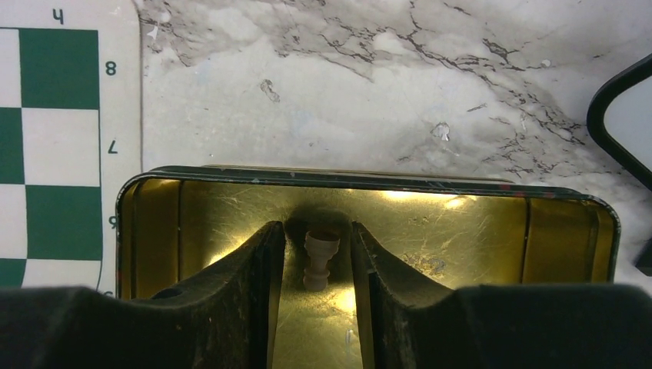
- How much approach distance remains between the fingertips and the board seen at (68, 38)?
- approximately 3 in
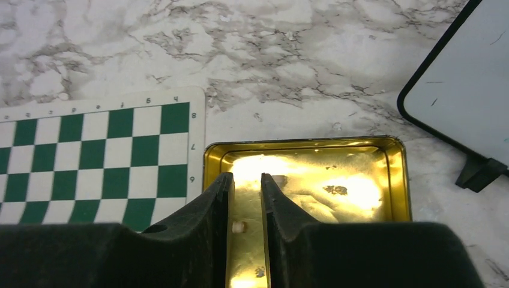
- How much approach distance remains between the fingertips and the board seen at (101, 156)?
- approximately 4 in
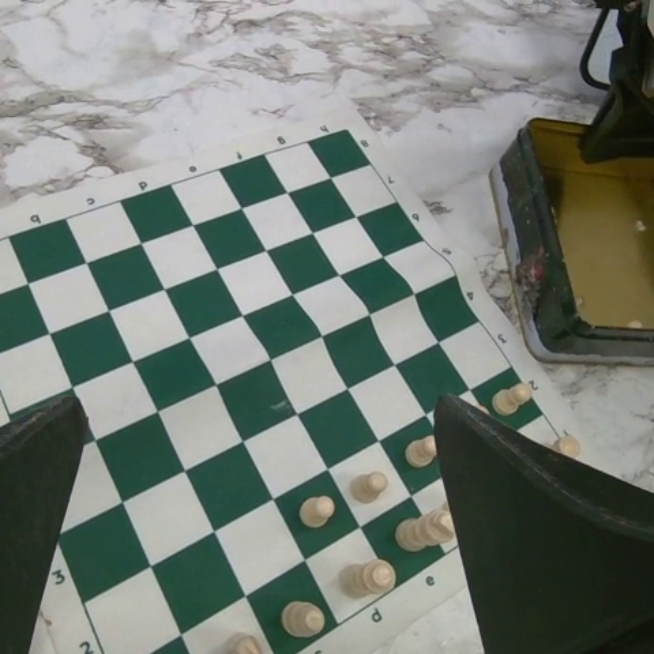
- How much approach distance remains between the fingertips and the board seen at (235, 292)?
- approximately 7 in
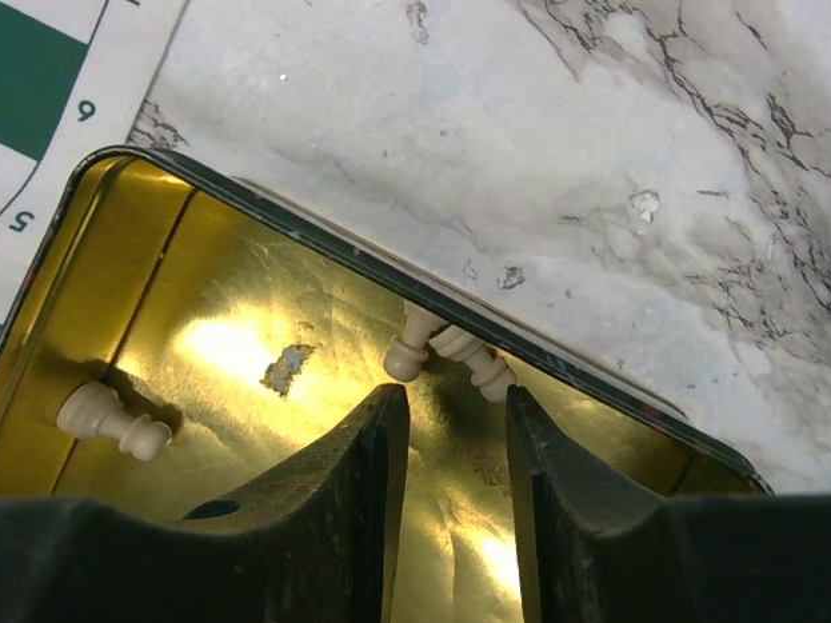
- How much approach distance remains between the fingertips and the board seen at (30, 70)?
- approximately 3 in
